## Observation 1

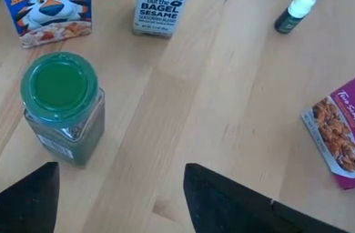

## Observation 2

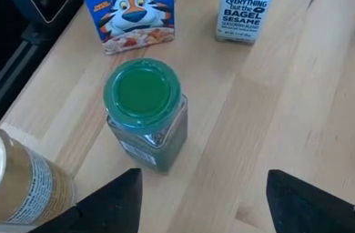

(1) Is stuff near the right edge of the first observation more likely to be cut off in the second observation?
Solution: yes
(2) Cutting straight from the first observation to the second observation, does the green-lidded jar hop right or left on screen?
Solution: right
